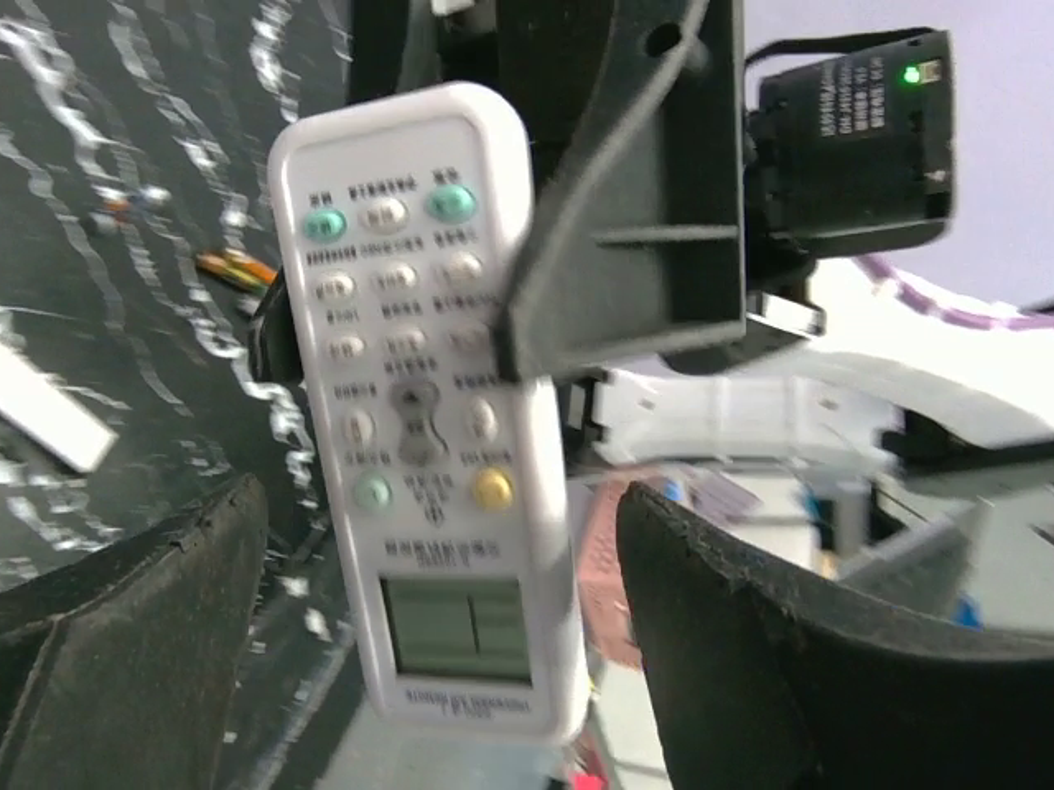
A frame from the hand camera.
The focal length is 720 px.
Question: What would a ruler say the remote control is, lengthwise?
Answer: 0.125 m

Question: How about the remote control, does it exceed 0.1 m across? (Y/N)
Answer: N

Question: What distance is the remote control from the camera at?
Answer: 0.124 m

Question: What's the 3D distance the black module at (848, 181) to the remote control at (402, 168)?
Answer: 0.162 m

Question: What is the distance between the camera and the black module at (848, 181)?
Answer: 0.216 m

